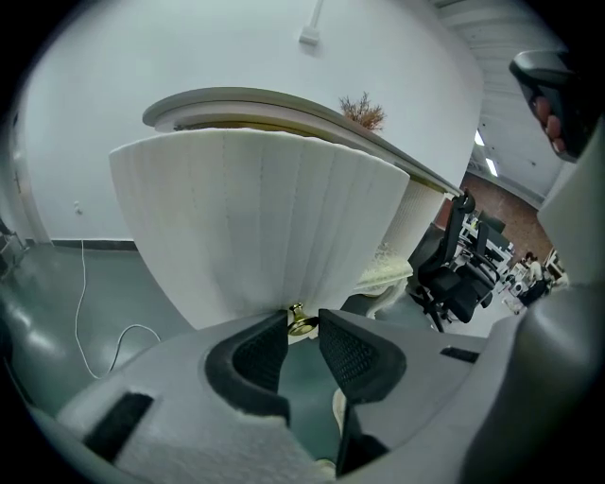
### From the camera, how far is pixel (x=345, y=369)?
0.073 m.

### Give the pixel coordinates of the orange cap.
No orange cap in view, so I can't say.

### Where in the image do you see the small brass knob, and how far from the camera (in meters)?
(x=301, y=323), 0.101 m

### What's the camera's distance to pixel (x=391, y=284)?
0.469 m.

